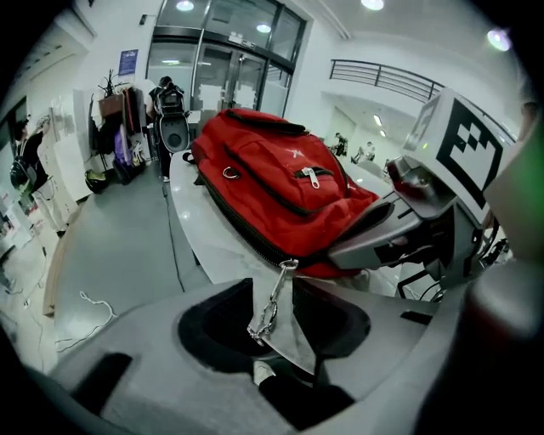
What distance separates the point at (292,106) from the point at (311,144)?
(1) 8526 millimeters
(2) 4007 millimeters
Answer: (2) 4007 millimeters
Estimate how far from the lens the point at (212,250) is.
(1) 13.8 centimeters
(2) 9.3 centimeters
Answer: (1) 13.8 centimeters
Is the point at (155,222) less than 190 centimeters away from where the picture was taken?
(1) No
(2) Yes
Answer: (2) Yes
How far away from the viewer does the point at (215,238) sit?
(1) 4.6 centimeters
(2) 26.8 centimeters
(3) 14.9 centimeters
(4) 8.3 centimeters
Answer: (3) 14.9 centimeters
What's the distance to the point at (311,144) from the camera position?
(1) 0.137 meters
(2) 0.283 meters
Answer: (2) 0.283 meters
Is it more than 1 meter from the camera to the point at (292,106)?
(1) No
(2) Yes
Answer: (2) Yes
